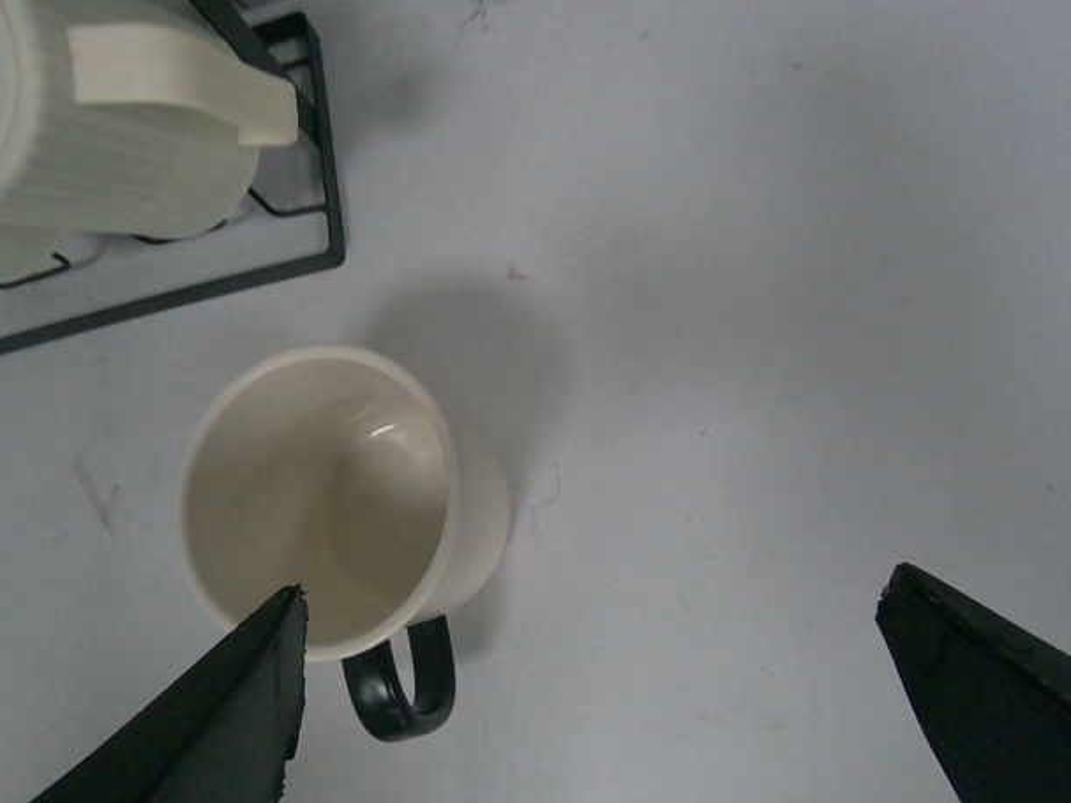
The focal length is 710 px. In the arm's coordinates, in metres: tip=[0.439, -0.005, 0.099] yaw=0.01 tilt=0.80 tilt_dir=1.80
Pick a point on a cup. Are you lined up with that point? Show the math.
Cup: at (334, 503)
Where the gripper would land, going straight down: (626, 604)
Offset right in the picture: about -0.122 m
Offset up in the picture: about 0.040 m
Picture right, in the arm's axes = (cos(yaw), sin(yaw)) = (cos(0.01), sin(0.01)) = (1.000, 0.010)
Picture up, in the arm's axes = (-sin(yaw), cos(yaw)) = (-0.010, 1.000)
Move = offset right * picture right + offset up * picture up = -0.122 * (1.000, 0.010) + 0.040 * (-0.010, 1.000) = (-0.122, 0.039) m
Target = tip + move = (0.439, -0.005) + (-0.122, 0.039) = (0.317, 0.034) m
Length of the move = sqrt((-0.122)^2 + 0.039^2) = 0.128 m
Lined up (within 0.02 m)? 0.128 >= 0.02, so no
